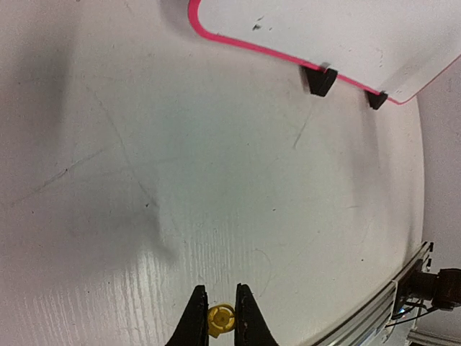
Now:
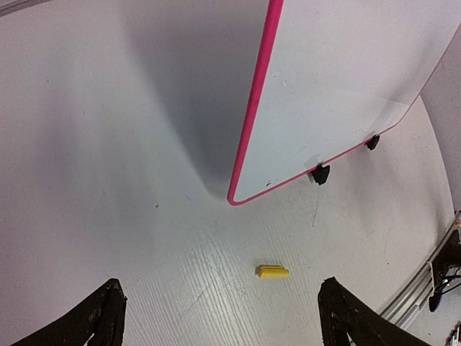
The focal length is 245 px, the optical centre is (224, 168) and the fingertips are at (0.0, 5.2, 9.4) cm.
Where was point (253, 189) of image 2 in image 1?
[232, 21]
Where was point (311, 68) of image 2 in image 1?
out of view
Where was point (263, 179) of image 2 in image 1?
[252, 9]
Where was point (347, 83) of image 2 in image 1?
out of view
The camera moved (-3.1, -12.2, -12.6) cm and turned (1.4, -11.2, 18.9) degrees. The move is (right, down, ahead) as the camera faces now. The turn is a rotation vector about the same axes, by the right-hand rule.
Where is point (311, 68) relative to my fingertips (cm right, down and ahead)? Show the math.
Match in image 1: out of view, so can't triangulate
Estimated depth ≈ 15.2 cm
Right of the camera ≈ 6.0 cm
Down from the camera ≈ -6.9 cm
From the fingertips = (right, down, depth) - fingertips = (6.0, -6.9, 15.2) - (0.0, 5.2, 9.4) = (6.0, -12.1, 5.8) cm
Between the fingers? no
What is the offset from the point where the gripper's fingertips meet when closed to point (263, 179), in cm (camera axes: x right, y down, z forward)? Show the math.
Match in image 1: (252, 9)
Lens distortion: too large to triangulate
Estimated depth ≈ 25.9 cm
Right of the camera = (x - centre x) × depth / focal length = (263 - 224) × 25.9 / 245 = 4.1 cm
Down from the camera = (y - centre y) × depth / focal length = (179 - 168) × 25.9 / 245 = 1.2 cm
From the fingertips = (right, down, depth) - fingertips = (4.1, 1.2, 25.9) - (0.0, 5.2, 9.4) = (4.1, -4.0, 16.5) cm
Between the fingers? no
